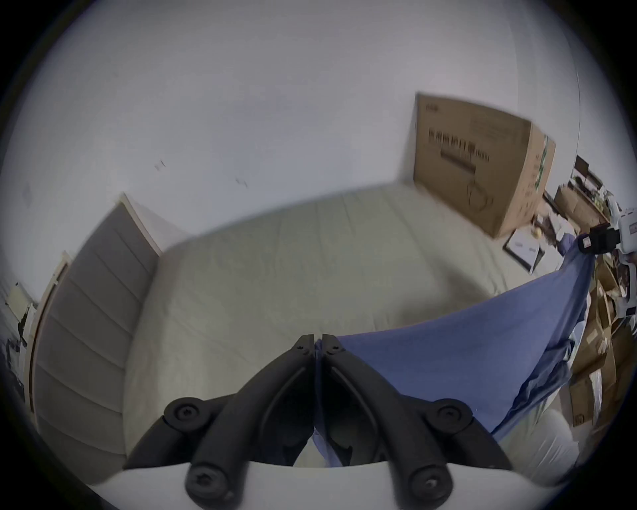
Question: Distance from the point at (177, 256) to the point at (351, 326) (mm)?
Answer: Approx. 836 millimetres

Question: For this photo, is the point at (263, 286) or the point at (205, 158) closer to the camera?
Answer: The point at (263, 286)

Question: i need the depth for the point at (399, 154)
Report lengths in mm.
Answer: Approx. 861 millimetres

Question: Please report the distance between the lens and the point at (351, 326). Report lengths in mm.
Answer: Approx. 423 millimetres

Question: Depth to the point at (201, 168), please. Report lengths in mm.
Answer: Approx. 652 millimetres

Question: How far are the point at (296, 211) and the point at (399, 154) from each other (mm)?
Answer: Approx. 636 millimetres

Question: What's the camera's distance to the point at (177, 256) (mm)?
Answer: Approx. 742 millimetres

Question: Need depth of the point at (296, 211) from the camera. Report lengths in mm.
Answer: Approx. 834 millimetres

